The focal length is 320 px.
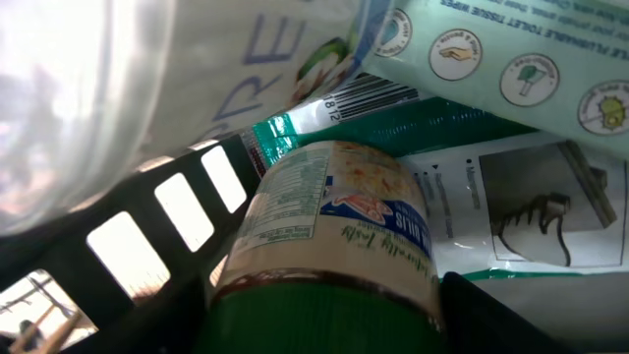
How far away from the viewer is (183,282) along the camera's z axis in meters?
0.085

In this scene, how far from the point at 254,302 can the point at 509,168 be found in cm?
8.9

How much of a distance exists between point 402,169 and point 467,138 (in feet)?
0.074

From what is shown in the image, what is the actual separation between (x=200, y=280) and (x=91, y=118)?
7.7 centimetres

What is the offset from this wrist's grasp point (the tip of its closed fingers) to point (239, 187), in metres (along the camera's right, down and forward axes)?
(-0.030, -0.030, 0.034)

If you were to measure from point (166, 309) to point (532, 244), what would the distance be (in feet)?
0.392

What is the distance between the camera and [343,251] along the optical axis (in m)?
0.074

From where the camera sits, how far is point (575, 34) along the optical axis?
0.073 m

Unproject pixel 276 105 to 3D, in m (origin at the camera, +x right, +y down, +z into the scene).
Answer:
(-0.007, -0.013, 0.058)

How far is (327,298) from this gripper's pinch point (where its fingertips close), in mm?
32

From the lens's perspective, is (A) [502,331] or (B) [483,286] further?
(B) [483,286]

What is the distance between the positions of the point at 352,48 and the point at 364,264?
47mm

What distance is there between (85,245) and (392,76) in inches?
3.63

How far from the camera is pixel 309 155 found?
106 millimetres

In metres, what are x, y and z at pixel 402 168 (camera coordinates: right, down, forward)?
(0.029, -0.003, 0.109)

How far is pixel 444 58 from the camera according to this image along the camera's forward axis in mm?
84

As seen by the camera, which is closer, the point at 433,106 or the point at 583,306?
the point at 433,106

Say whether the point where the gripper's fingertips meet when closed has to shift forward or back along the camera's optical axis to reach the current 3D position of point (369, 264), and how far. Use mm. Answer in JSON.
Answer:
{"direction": "back", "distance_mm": 23}

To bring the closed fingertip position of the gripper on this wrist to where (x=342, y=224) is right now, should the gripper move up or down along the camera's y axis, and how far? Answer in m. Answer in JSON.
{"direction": "up", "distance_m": 0.022}

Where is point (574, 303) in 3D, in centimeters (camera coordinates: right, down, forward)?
(10.7, 5.2, 13.1)

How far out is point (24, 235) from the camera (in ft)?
0.223

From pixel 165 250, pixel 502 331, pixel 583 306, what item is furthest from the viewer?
pixel 583 306

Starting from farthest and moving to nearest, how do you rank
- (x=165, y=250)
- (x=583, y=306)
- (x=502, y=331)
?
(x=583, y=306), (x=165, y=250), (x=502, y=331)

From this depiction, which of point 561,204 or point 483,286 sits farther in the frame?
point 483,286

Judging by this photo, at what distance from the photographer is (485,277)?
0.433 feet

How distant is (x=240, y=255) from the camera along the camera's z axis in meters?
0.083

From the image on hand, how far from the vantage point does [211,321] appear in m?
0.073
